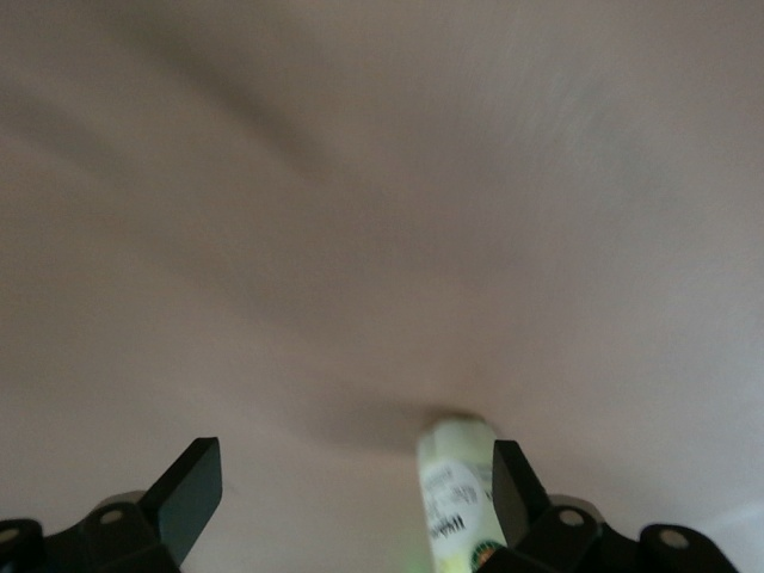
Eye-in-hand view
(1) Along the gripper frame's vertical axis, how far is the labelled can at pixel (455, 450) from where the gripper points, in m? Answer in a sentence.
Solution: For the arm to point straight at the labelled can at pixel (455, 450), its up/down shift in the gripper's own frame is 0.083 metres down.
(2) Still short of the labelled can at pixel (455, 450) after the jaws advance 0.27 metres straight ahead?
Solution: no
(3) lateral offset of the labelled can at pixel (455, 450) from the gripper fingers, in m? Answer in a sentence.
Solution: Compared with the fingertips, the labelled can at pixel (455, 450) sits off to the side by 0.066 metres to the right.
